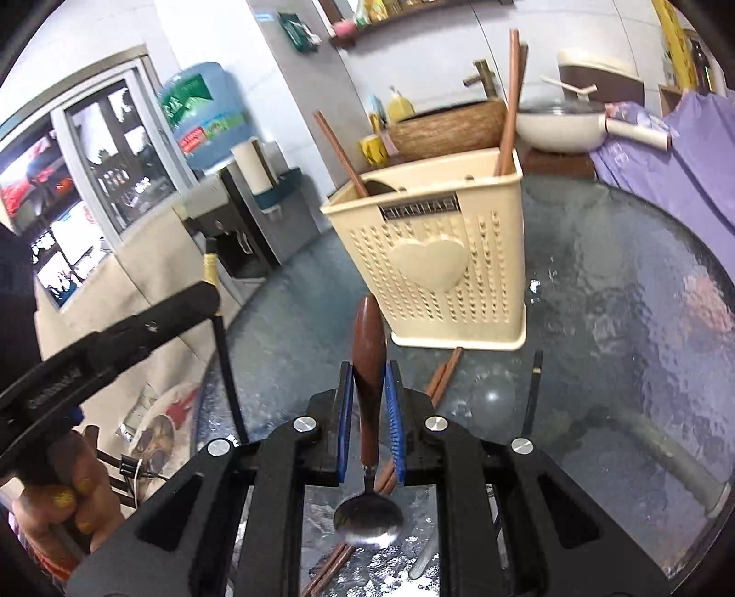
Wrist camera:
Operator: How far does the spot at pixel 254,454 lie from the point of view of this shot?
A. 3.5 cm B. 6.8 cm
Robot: B
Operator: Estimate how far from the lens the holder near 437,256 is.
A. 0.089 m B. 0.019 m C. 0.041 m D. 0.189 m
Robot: D
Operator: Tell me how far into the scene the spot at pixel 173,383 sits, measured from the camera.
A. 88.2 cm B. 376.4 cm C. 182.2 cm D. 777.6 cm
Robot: A
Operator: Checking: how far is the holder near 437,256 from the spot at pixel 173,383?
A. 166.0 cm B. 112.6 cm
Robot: B
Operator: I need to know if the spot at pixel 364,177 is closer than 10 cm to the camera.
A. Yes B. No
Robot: B
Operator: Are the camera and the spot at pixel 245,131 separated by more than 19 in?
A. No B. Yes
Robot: B
